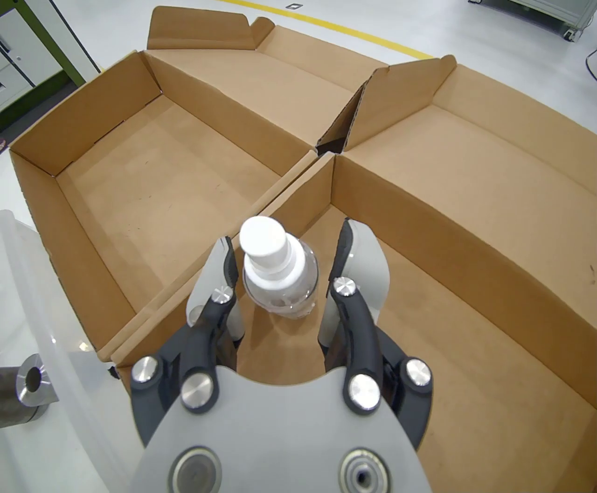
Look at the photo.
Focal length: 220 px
The z-distance from the camera to point column 115, row 460 is 16.2 centimetres.
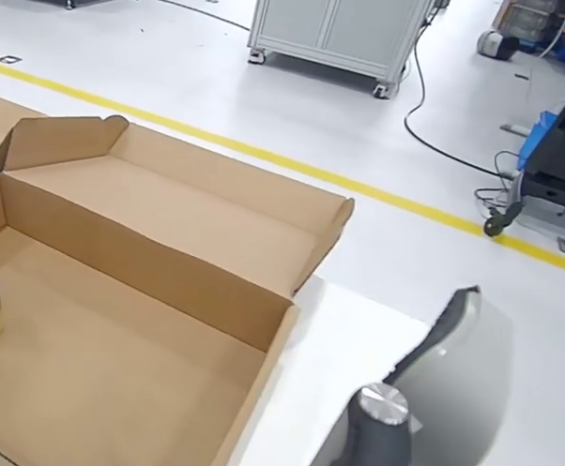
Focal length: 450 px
The z-distance from the camera to point column 317, row 313 is 46.3 centimetres.
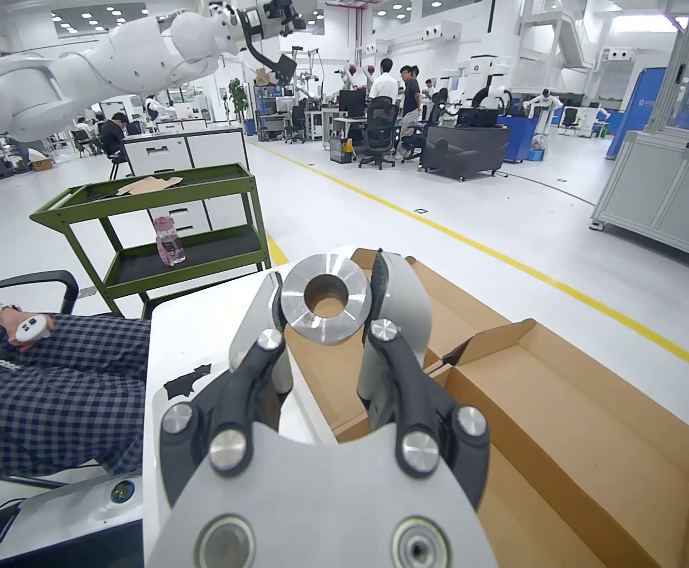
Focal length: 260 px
The z-distance from the camera to point column 586, row 406 is 35.6 centimetres.
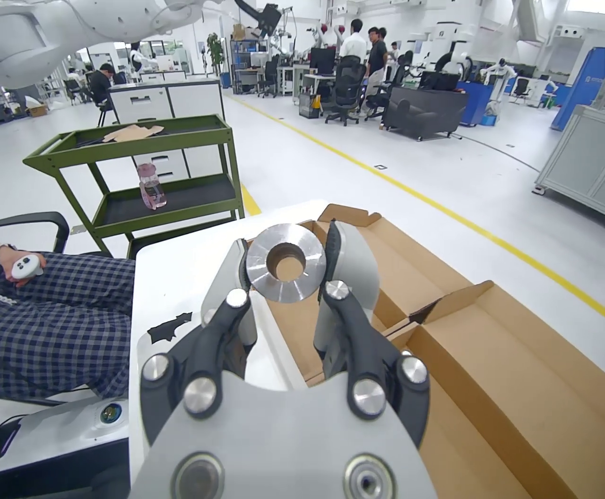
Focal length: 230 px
The z-distance from the camera to point column 210, row 179 is 125.7 centimetres.
